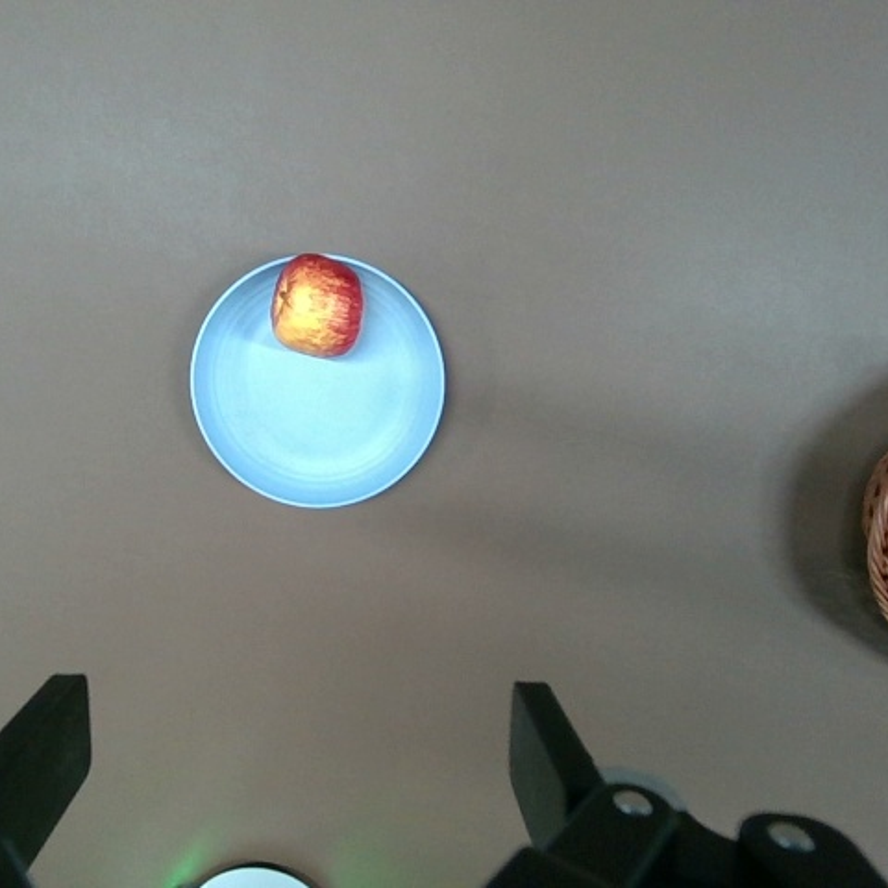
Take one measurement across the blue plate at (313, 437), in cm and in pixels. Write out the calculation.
True size ≈ 20.2 cm
Opposite edges: (191, 382), (443, 382)
Apparent size = 443 - 191 = 252 px
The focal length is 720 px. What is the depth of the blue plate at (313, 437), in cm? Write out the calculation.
Depth = focal length × true size / apparent size = 720 × 20.2 / 252 = 57.7 cm
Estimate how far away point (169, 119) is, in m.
0.553
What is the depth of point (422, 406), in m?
0.581
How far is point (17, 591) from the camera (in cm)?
64.1
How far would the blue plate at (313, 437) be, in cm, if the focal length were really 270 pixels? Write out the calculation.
Depth = focal length × true size / apparent size = 270 × 20.2 / 252 = 21.6 cm
